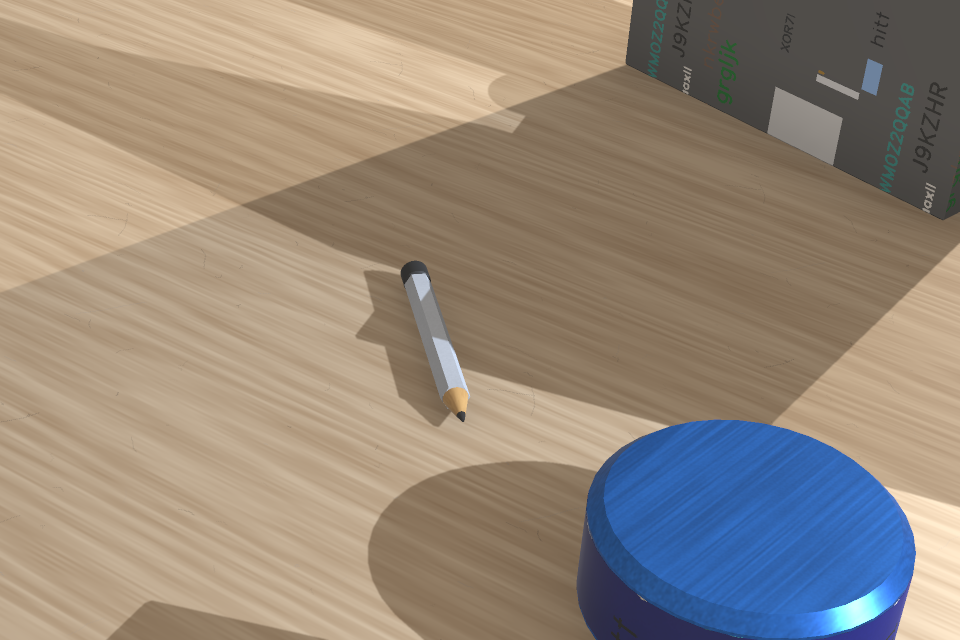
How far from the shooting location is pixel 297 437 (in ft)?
1.64

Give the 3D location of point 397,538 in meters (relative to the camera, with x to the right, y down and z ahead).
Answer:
(-0.023, 0.061, 0.466)

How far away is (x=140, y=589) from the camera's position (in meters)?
0.44

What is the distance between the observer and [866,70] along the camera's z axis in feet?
2.10

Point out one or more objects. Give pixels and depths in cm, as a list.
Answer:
- pencil (435,338): 53.4 cm

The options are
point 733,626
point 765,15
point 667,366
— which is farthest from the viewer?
point 765,15

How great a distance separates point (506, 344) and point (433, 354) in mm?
31

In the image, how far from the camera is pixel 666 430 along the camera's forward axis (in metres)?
0.46

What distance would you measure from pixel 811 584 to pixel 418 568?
0.11 m

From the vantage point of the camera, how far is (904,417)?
0.53 m

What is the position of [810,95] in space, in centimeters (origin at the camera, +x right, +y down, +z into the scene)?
(13.1, -8.9, 66.5)

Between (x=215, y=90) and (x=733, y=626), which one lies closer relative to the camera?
(x=733, y=626)

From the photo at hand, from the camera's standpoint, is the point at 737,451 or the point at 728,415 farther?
the point at 728,415

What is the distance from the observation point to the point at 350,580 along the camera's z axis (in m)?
0.45

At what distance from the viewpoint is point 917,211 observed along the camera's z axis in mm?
643

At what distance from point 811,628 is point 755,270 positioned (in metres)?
0.22

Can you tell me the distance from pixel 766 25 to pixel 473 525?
289mm

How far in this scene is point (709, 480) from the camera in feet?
1.45
